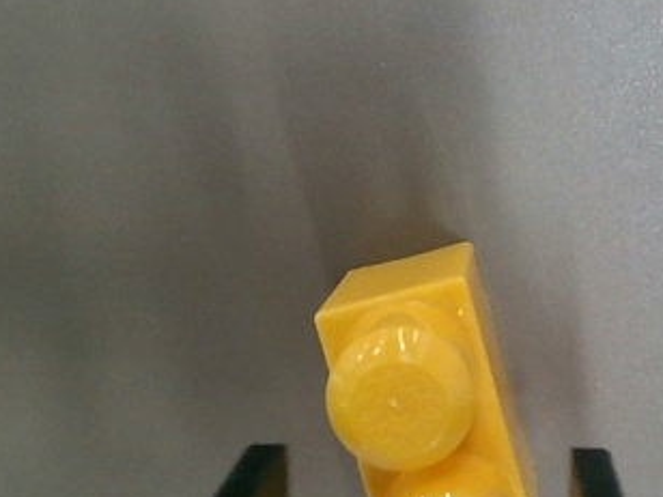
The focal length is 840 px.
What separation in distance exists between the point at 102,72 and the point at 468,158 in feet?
0.286

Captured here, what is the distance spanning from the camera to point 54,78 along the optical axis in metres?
0.205

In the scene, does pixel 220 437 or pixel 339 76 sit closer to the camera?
pixel 339 76

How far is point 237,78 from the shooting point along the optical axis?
196 mm

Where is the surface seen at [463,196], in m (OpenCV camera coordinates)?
(0.031, -0.012, 0.191)

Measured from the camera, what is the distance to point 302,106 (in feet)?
0.638

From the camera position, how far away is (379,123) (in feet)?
0.629

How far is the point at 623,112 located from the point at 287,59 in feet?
0.255

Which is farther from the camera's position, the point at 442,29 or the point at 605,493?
the point at 442,29

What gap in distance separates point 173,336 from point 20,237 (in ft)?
0.142

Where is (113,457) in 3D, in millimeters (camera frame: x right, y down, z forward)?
(-52, 51, 222)

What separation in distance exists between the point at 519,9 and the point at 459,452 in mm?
96

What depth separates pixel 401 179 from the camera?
19.3 centimetres

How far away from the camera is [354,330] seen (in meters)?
0.161

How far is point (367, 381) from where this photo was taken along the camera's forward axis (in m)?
0.146

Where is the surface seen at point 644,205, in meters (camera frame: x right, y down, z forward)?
(0.072, -0.010, 0.183)

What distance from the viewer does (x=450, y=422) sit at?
0.478 feet

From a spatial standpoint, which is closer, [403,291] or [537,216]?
[403,291]

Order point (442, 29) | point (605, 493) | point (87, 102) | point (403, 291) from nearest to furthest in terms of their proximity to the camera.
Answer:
point (605, 493)
point (403, 291)
point (442, 29)
point (87, 102)

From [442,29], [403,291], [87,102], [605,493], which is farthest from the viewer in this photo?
[87,102]

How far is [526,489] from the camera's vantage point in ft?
0.545

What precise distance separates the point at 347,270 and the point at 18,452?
9.6 centimetres

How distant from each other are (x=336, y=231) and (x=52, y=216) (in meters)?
0.068
